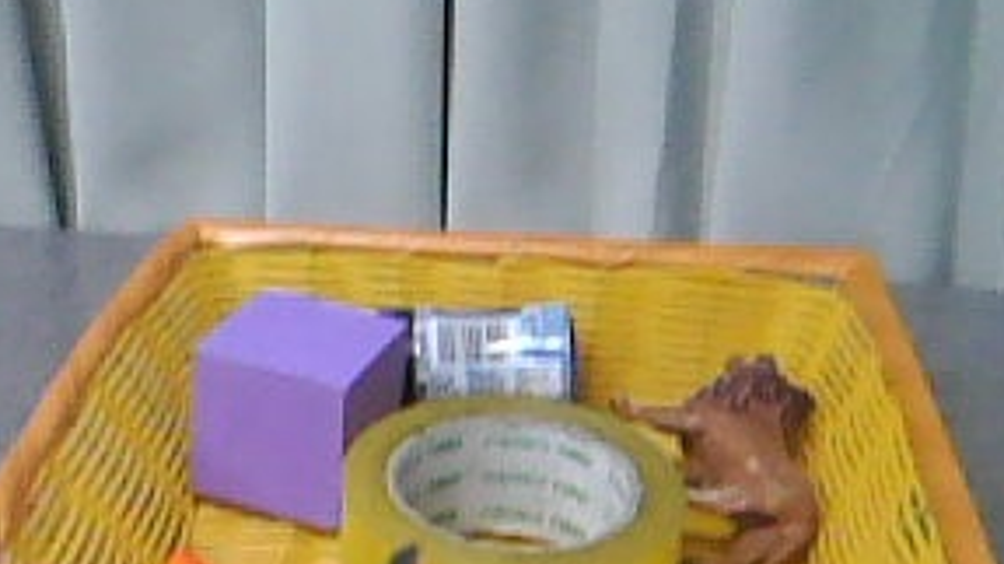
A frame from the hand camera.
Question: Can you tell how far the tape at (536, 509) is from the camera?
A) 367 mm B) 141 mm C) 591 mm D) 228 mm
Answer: C

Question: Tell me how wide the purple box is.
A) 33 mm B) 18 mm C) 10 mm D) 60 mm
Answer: D

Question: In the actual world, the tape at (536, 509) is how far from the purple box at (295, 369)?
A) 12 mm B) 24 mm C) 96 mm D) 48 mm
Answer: C

